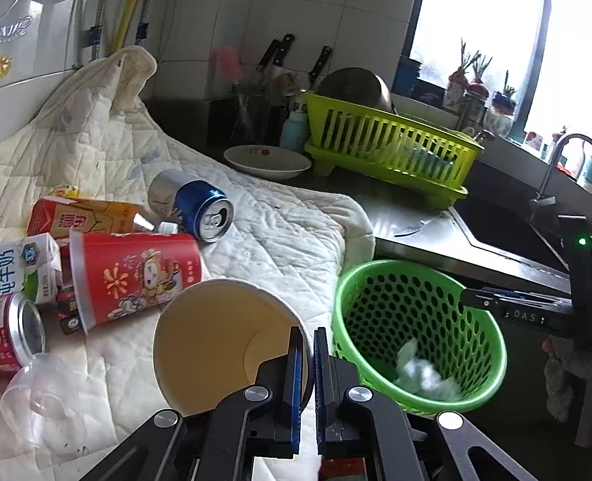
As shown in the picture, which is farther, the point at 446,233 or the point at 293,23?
the point at 293,23

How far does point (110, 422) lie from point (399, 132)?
648 mm

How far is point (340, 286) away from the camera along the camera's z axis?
1.252 feet

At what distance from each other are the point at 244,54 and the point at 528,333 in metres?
1.104

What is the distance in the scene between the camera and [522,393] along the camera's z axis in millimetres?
556

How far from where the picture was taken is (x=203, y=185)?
33.3 cm

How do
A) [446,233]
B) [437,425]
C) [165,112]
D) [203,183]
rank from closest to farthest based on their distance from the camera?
[437,425]
[203,183]
[446,233]
[165,112]

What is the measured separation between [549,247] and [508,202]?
24.7 centimetres

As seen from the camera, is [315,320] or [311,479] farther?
[315,320]

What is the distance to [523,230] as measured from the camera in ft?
2.310

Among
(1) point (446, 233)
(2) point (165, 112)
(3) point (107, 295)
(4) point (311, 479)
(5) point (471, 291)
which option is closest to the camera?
(4) point (311, 479)

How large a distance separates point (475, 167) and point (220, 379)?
98.9 cm

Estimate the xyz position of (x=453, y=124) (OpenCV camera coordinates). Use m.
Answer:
(0.505, -0.386, 0.798)

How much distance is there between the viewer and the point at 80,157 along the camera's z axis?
342 millimetres

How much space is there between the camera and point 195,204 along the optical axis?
311 mm

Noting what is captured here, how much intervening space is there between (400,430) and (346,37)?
3.116 ft

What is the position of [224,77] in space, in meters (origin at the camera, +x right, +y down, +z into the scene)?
(-0.191, -0.431, 0.670)

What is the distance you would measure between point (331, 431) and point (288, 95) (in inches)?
27.42

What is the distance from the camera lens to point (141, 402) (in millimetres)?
167

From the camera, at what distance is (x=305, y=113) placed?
2.232 feet

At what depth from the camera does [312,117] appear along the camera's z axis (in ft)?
1.921

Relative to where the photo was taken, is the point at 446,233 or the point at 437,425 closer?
the point at 437,425

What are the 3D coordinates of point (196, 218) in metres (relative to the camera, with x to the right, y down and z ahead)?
(-0.109, -0.025, 0.310)
